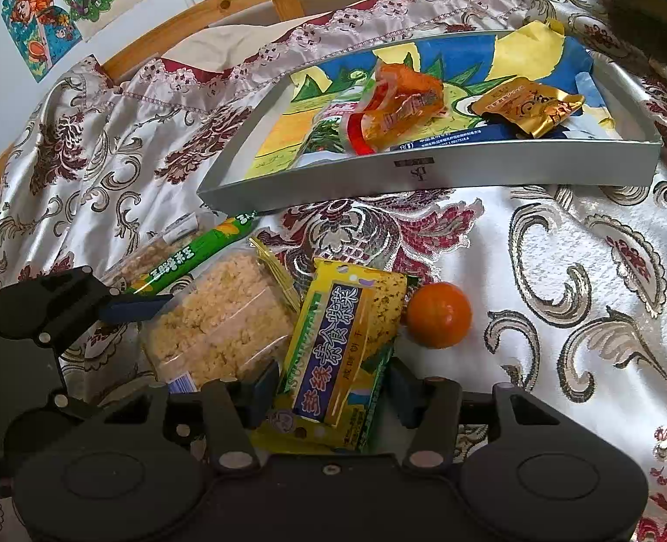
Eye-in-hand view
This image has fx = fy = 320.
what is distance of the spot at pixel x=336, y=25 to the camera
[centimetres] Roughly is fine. 39 centimetres, roughly.
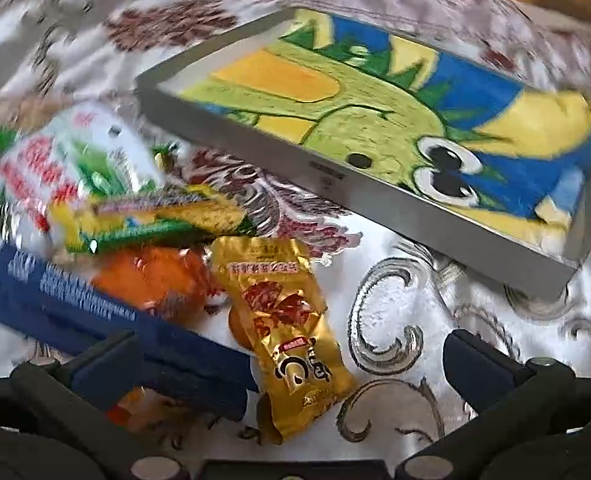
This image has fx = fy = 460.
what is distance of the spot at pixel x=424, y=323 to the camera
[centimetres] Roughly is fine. 26 centimetres, roughly.
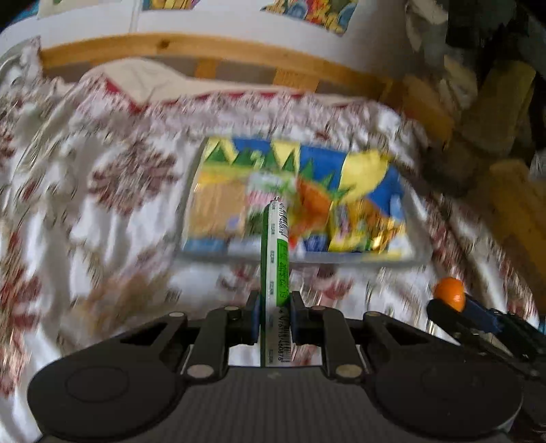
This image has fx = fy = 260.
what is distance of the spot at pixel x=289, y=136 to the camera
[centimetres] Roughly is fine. 50 centimetres, roughly.
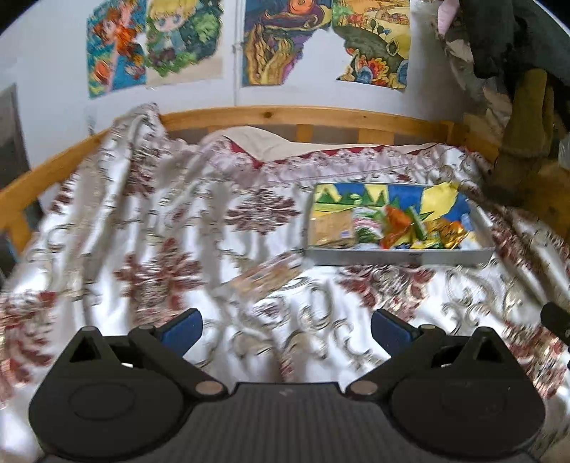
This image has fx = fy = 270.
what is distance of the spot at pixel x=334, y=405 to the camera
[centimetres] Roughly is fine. 5 centimetres, roughly.
